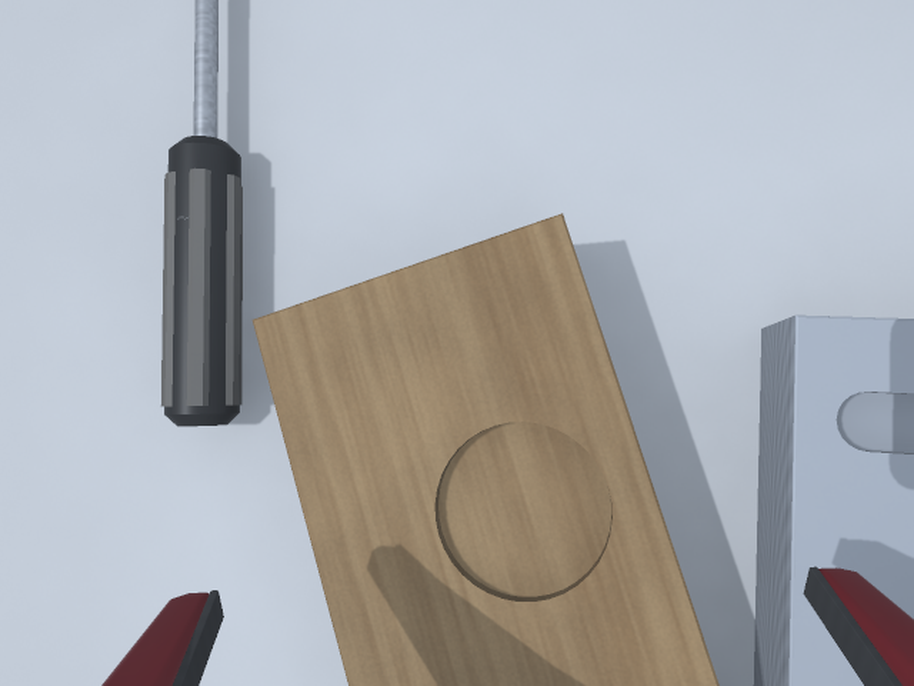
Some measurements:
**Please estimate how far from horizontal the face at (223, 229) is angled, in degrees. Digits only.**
53

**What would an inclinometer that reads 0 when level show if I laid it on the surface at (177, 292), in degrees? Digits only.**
7

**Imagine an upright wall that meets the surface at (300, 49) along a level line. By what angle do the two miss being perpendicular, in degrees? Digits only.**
0

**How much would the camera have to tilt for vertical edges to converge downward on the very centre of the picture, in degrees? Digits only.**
11

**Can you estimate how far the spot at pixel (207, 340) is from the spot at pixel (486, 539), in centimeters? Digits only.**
8.4

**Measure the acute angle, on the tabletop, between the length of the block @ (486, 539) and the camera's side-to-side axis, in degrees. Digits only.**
73

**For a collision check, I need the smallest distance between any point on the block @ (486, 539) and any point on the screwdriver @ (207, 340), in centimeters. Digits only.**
1.4

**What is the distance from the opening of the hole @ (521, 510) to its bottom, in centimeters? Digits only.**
0.4

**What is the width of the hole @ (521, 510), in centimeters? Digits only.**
3.6

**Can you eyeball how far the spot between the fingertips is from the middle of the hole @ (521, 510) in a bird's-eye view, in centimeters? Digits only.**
0.8

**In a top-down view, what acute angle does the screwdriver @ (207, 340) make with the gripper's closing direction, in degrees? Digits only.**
89

